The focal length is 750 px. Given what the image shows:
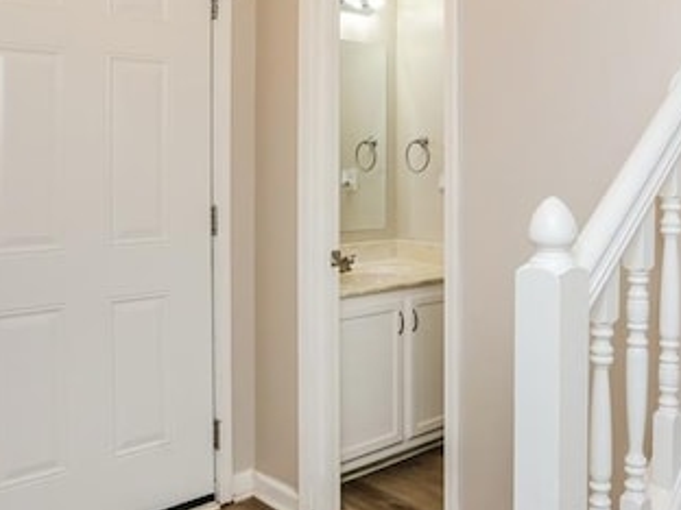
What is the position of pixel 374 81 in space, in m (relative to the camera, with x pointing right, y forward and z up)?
(0.18, 3.90, 0.92)

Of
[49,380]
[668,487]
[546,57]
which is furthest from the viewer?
[49,380]

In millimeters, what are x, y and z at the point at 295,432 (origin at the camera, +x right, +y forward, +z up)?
(-153, 2885, -642)

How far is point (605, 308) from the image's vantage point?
1.29m

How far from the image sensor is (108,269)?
8.80ft

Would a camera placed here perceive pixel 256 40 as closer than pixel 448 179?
No

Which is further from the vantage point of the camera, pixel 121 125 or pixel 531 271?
pixel 121 125

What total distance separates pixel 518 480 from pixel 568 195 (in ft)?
2.85

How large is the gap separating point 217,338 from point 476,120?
139cm

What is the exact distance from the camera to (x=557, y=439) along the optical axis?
121cm

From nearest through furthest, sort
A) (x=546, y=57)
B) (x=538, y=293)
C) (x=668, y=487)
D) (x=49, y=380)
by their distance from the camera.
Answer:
(x=538, y=293), (x=668, y=487), (x=546, y=57), (x=49, y=380)

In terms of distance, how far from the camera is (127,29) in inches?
103

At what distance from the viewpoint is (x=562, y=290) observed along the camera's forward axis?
45.9 inches

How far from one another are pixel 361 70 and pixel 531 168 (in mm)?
2035

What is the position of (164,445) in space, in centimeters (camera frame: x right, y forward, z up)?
(-62, 288, -67)

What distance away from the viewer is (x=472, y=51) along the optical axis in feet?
6.86

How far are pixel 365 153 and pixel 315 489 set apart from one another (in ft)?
5.68

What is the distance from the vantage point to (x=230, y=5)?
9.32 feet

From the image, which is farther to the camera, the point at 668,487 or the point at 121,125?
the point at 121,125

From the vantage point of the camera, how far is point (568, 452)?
122cm

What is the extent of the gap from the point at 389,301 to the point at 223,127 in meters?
0.98

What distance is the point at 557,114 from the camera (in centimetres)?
188

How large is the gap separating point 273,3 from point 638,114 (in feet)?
5.27
